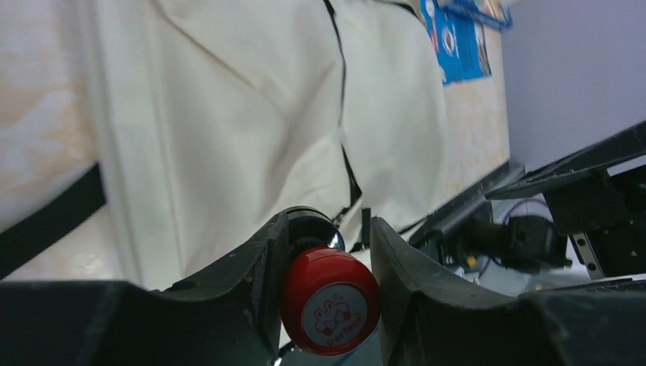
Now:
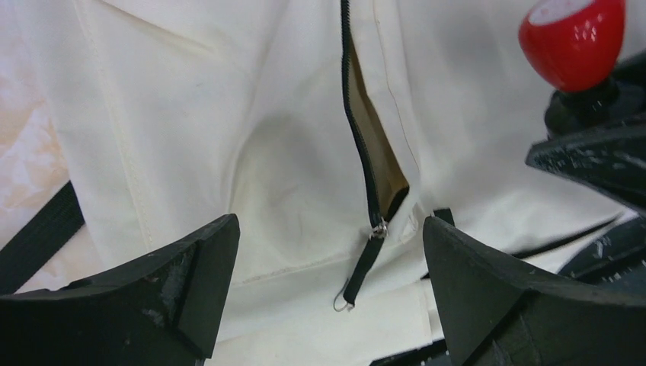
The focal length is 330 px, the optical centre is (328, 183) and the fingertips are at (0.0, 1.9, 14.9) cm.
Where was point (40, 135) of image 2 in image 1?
[50, 121]
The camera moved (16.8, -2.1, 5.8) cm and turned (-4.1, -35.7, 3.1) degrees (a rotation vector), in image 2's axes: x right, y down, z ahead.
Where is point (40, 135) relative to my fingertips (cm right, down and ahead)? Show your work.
Same point in image 1: (50, 121)
Lens distortion: small
Without the rotation = (50, 121) rotated by (4.1, 35.7, -3.1) degrees = (298, 120)
Shift in x = 298 - 40 = 258 px
Pixels from centre = 298 - 328 = -30 px
Depth = (focal length * move right - pixels from centre * move ahead) / shift = (330 * 16.8 - (-30) * 5.8) / 258 = (5544 - (-174)) / 258 = 5718 / 258 = 22.2 cm
Right of the camera ≈ -19.7 cm
Down from the camera ≈ -3.2 cm
From the fingertips = (right, down, depth) - fingertips = (-19.7, -3.2, 22.2) - (0.0, 1.9, 14.9) = (-19.7, -5.1, 7.3) cm
If I closed now, would that point be between the fingertips? no
